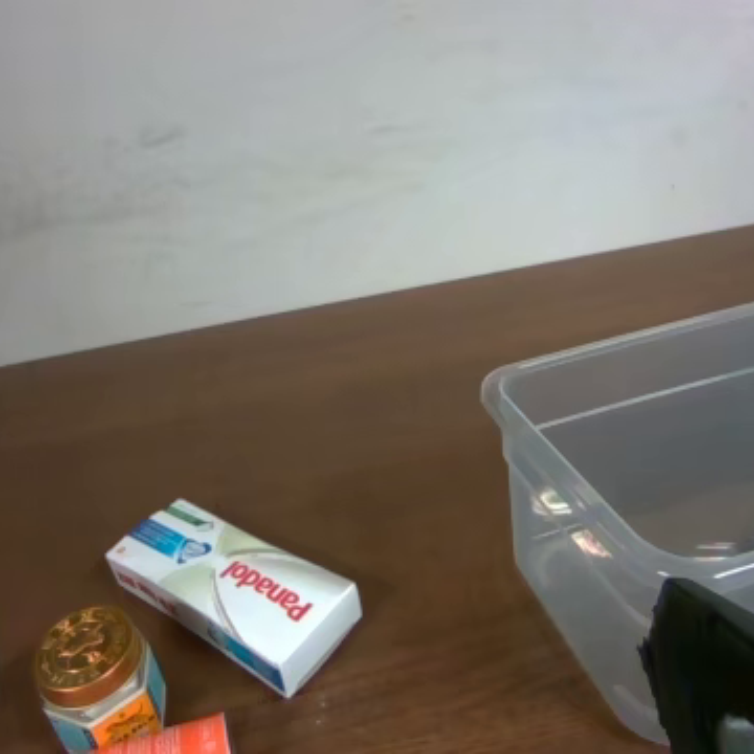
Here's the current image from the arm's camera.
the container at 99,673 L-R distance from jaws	Left 8 centimeters
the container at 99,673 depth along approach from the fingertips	10 centimeters
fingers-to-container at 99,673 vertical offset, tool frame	Down 13 centimeters
